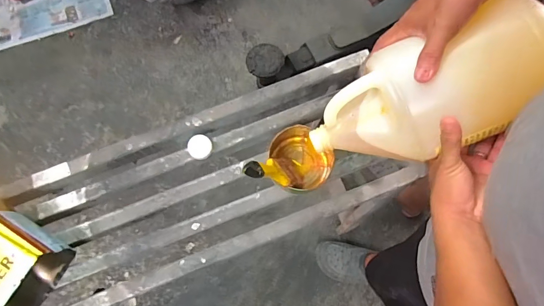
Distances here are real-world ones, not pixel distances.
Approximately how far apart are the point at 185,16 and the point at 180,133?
0.968m

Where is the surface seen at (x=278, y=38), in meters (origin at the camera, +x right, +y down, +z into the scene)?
(0.024, -0.448, 1.439)

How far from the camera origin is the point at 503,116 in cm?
42.6

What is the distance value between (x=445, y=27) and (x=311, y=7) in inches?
45.74

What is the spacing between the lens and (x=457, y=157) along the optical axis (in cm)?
42.6

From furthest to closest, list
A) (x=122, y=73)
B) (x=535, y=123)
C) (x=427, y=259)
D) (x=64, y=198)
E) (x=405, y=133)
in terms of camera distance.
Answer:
(x=122, y=73) → (x=64, y=198) → (x=427, y=259) → (x=405, y=133) → (x=535, y=123)

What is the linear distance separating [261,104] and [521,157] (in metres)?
0.405

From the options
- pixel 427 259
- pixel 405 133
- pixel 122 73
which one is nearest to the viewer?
pixel 405 133

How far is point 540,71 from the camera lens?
40.2cm

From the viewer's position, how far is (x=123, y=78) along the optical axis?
140.4 centimetres

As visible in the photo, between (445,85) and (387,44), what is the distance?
0.099 m

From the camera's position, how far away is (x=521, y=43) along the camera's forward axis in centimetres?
40.3

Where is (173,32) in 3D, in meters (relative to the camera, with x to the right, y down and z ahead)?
(-0.384, -0.473, 1.436)

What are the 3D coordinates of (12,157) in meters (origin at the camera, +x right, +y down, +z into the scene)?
(-0.939, 0.018, 1.314)

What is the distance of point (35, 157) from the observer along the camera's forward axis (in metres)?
1.285

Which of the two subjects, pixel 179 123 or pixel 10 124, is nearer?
pixel 179 123

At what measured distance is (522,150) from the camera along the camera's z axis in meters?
0.347

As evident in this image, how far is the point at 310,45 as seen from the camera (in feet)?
4.267

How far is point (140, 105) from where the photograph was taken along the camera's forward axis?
137.2 cm

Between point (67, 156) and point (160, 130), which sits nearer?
point (160, 130)

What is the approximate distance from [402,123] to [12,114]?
4.702 ft

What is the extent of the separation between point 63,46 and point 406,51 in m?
1.423
